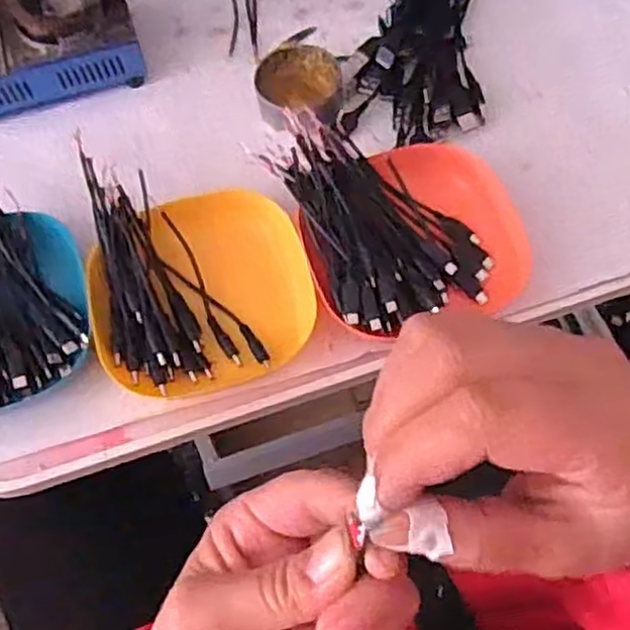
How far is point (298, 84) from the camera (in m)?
0.542
